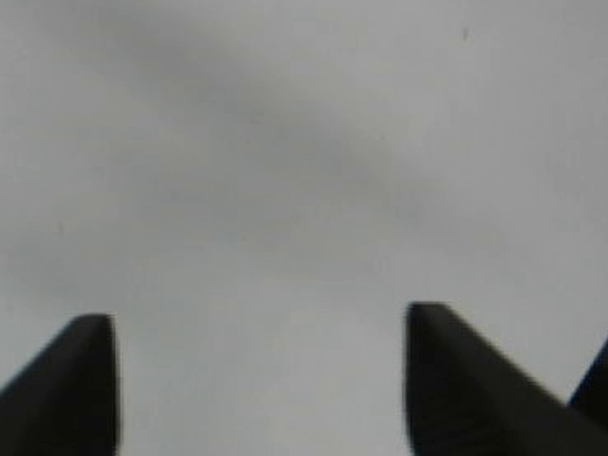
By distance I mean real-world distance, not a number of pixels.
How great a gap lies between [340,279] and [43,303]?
0.332 ft

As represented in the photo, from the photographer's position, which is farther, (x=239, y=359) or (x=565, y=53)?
(x=565, y=53)

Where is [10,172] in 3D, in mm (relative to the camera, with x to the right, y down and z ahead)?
(-99, -19, 271)

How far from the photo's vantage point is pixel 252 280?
281mm

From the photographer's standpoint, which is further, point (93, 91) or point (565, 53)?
point (565, 53)

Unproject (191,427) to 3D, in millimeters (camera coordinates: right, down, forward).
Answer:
(-38, 67, 276)

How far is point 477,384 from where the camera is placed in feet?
0.318

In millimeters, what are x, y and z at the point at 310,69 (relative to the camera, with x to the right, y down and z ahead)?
(2, -56, 287)

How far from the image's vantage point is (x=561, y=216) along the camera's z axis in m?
0.296

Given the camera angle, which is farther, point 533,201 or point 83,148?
point 533,201

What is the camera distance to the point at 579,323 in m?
0.295

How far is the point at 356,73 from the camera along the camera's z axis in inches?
11.37

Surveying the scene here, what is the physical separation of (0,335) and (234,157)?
0.098 m

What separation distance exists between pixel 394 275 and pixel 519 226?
48 mm

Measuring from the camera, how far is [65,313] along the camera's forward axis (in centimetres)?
27.2

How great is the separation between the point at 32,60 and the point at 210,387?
0.420 ft

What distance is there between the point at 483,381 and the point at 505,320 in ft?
0.662

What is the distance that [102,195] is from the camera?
275 mm

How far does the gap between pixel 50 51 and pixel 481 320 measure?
0.177 meters

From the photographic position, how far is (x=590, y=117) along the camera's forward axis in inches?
11.77

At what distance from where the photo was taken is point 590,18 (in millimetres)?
301
